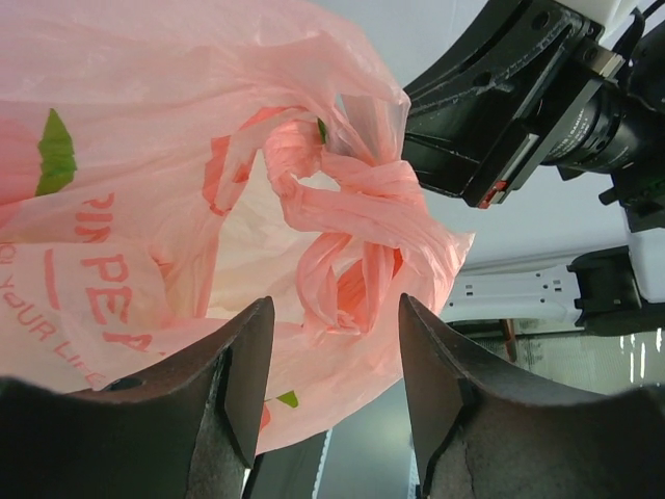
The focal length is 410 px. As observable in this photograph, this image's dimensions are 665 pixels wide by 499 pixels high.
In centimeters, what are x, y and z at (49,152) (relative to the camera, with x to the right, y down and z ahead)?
(-11.7, -4.0, 16.4)

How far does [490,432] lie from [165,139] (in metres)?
0.17

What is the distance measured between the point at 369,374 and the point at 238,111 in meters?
0.13

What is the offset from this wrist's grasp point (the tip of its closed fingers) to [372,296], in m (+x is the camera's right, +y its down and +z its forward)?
(0.016, 0.001, 0.023)

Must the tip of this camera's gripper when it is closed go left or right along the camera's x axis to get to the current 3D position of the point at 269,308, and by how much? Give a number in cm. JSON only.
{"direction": "left", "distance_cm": 2.1}

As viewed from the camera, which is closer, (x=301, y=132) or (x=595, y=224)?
(x=301, y=132)

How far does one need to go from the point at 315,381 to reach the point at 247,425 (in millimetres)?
74

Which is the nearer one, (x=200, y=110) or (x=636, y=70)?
(x=200, y=110)

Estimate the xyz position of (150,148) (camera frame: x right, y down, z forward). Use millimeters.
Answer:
(-81, -44, 175)

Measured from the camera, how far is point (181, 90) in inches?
6.71

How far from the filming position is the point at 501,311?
0.51 meters

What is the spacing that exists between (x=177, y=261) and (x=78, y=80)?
0.08 metres

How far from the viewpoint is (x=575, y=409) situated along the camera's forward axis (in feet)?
0.14

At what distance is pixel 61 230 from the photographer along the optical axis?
0.552 ft

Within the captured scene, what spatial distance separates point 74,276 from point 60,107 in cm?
6.7

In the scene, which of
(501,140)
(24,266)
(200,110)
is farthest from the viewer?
(501,140)

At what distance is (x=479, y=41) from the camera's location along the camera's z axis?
0.650 feet

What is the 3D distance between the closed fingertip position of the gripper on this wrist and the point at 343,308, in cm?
3.2

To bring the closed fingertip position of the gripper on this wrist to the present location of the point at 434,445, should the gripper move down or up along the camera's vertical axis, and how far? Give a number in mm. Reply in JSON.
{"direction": "down", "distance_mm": 26}

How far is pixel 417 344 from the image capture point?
114mm

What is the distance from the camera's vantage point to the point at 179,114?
0.570ft

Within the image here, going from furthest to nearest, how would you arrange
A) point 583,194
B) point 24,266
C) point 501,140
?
point 583,194 > point 501,140 > point 24,266

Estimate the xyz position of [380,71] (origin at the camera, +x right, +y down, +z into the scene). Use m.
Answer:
(0.017, -0.071, 0.160)

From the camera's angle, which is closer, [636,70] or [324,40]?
[324,40]

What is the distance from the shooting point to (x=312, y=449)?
529 mm

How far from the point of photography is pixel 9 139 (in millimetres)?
157

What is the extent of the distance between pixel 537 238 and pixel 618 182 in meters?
0.59
